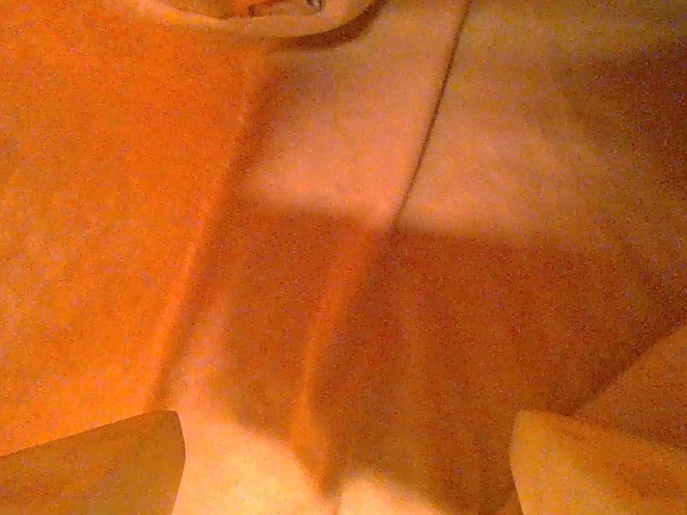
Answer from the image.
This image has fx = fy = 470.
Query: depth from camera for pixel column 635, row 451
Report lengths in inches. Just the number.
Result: 2.8
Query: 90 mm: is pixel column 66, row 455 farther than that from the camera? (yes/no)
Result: no
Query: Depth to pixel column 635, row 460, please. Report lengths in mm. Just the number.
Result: 71
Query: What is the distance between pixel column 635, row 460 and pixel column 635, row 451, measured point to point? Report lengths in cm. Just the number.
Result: 0.2
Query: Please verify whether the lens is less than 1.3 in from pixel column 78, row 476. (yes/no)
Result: no
